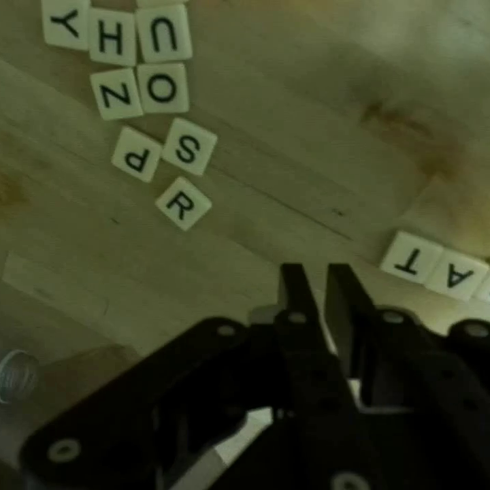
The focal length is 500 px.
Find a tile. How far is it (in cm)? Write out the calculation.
Location: (189, 145)
Edges: (167, 136), (210, 156)
Apparent size = √((210 − 167)² + (156 − 136)²) = 47 px
Real size ≈ 1.9 cm
Depth = focal length × real size ÷ apparent size = 500 × 1.9 ÷ 47 = 20.2 cm
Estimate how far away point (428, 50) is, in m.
0.164
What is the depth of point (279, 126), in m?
0.190
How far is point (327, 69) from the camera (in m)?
0.176
